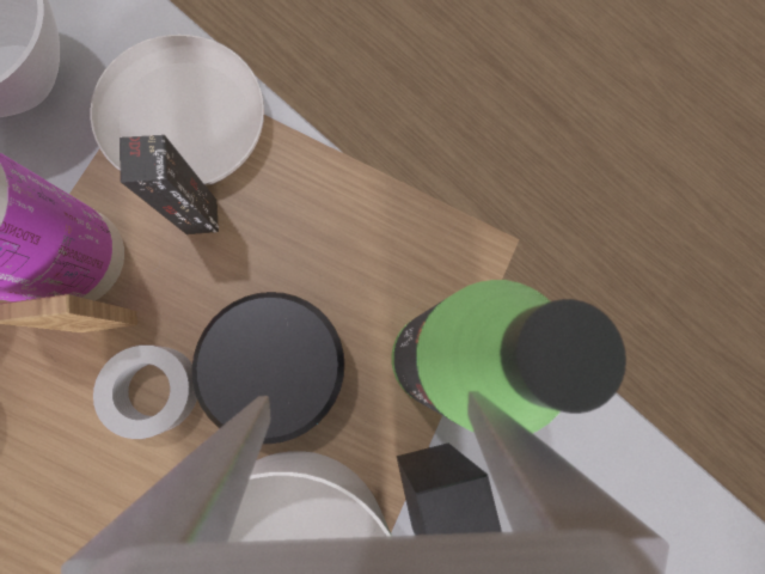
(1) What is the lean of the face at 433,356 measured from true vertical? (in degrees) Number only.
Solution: 26
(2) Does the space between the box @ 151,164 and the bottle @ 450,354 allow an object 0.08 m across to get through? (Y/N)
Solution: Y
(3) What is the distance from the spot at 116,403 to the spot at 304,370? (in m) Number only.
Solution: 0.11
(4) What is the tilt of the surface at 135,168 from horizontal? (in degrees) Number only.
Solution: 0
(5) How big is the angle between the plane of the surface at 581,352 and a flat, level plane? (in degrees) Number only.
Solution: 0
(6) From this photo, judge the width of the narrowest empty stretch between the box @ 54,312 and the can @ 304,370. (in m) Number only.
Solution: 0.05
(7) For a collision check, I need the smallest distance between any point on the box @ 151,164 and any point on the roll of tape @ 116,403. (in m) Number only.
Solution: 0.07
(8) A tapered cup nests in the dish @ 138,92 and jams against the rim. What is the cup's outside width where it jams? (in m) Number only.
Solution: 0.11
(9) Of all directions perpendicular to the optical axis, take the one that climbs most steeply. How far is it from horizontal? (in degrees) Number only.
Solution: 11
